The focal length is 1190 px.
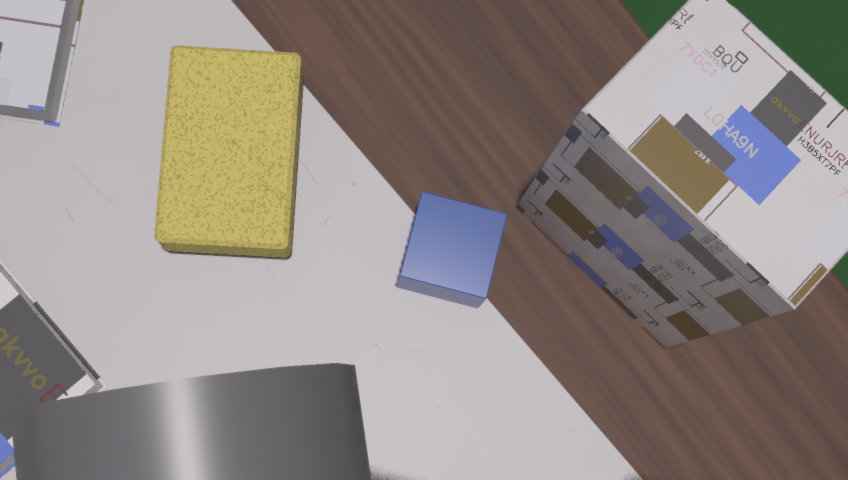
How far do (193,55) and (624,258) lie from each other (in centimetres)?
20.9

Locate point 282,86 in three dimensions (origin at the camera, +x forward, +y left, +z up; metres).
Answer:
(0.529, 0.063, 0.068)

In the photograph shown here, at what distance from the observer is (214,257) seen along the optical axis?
549 mm

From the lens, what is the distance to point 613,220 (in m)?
0.461

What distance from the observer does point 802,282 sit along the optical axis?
1.274 feet

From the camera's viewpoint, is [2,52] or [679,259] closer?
[679,259]

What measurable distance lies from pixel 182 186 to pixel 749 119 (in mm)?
247

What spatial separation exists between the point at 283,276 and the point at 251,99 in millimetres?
83

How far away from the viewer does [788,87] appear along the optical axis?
1.309 ft

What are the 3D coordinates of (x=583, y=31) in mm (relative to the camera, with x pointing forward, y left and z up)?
(577, -77, 101)

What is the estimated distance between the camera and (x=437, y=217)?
1.699 feet

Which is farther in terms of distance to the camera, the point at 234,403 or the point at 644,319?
the point at 644,319

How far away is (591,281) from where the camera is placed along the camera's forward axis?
55.7 centimetres

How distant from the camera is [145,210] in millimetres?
551

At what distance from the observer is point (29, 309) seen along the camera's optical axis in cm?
51.2

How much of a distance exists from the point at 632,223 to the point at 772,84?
7.6 cm

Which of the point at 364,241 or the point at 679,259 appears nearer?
the point at 679,259

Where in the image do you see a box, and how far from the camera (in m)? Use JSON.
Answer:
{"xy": [701, 180], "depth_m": 0.392}
